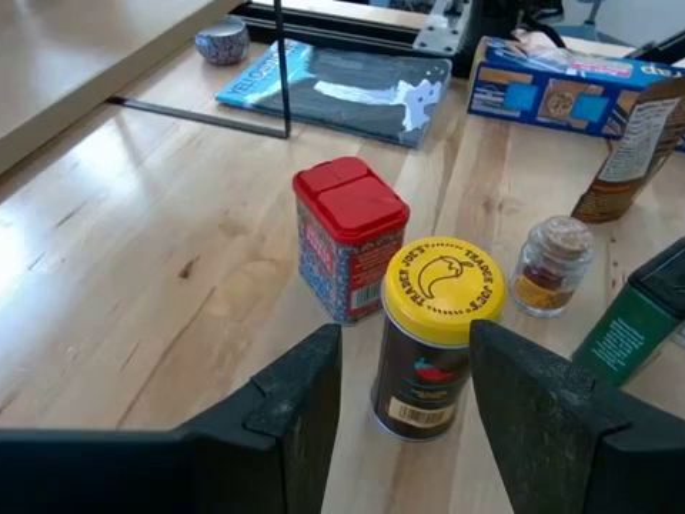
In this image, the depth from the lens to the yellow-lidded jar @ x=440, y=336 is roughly 17.2 cm.
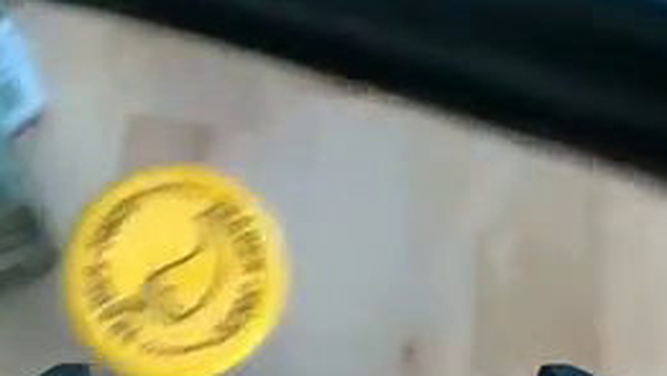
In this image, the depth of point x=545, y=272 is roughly 31.2 cm.
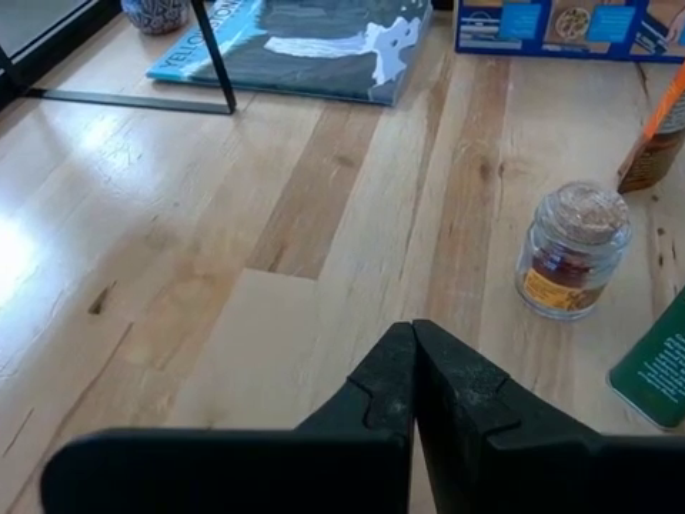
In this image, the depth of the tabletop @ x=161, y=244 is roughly 28.2 cm.
